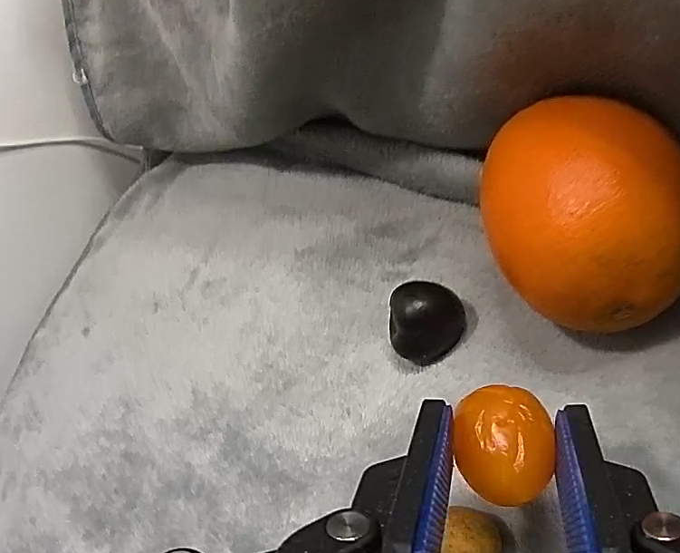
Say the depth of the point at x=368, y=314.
22 cm.
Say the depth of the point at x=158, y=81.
33 cm.
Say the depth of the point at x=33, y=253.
41 cm.
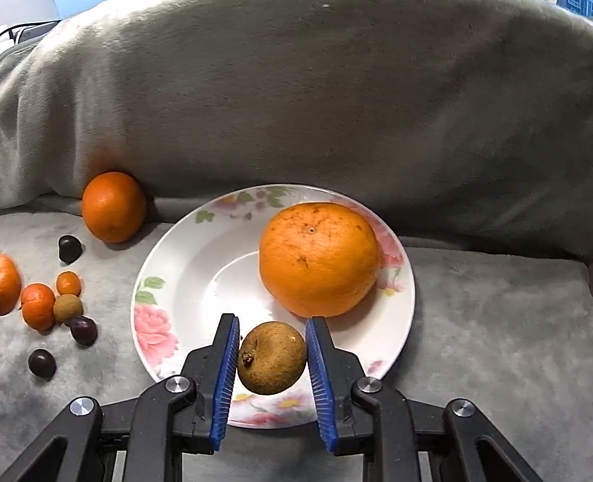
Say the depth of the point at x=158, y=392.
7 cm.
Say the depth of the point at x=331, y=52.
15 cm.
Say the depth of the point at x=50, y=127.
22 cm.
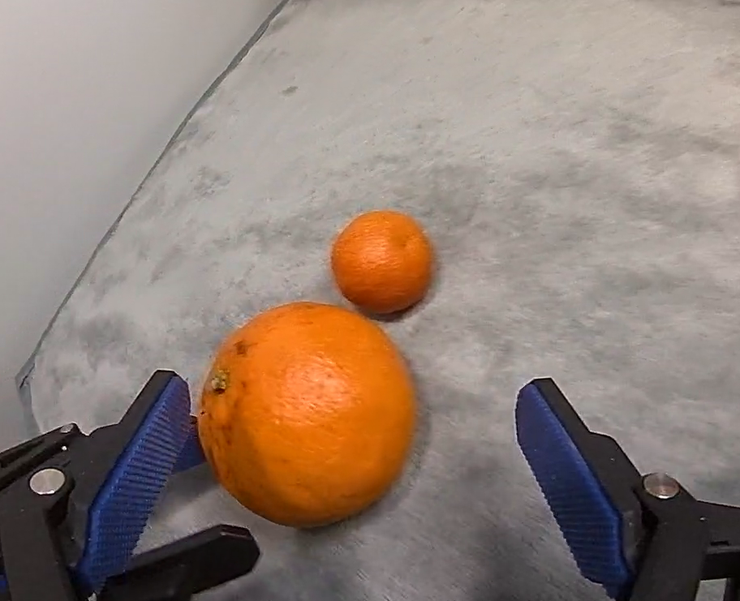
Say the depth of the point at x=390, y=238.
17 cm.
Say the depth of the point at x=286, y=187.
24 cm.
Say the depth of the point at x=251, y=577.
16 cm.
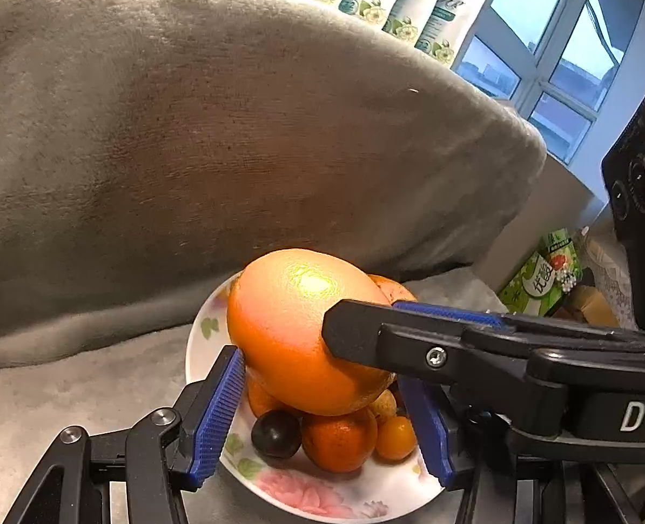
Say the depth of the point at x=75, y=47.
7 cm.
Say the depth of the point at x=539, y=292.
61 cm.
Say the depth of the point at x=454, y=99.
19 cm.
